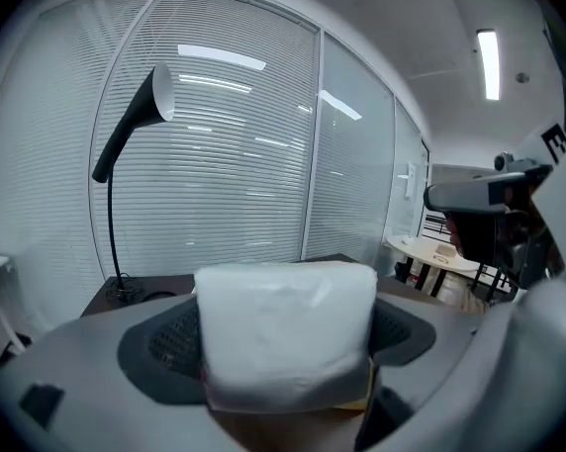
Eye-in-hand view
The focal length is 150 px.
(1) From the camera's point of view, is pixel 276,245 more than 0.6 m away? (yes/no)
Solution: Yes.
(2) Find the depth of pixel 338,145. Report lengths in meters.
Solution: Roughly 0.857 m.
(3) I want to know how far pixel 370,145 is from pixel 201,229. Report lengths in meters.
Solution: Roughly 1.320 m.
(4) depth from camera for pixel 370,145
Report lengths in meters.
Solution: Roughly 1.018 m.
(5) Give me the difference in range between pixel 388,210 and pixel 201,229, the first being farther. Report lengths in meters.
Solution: Roughly 0.786 m.
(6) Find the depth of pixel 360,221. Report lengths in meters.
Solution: Roughly 1.148 m.
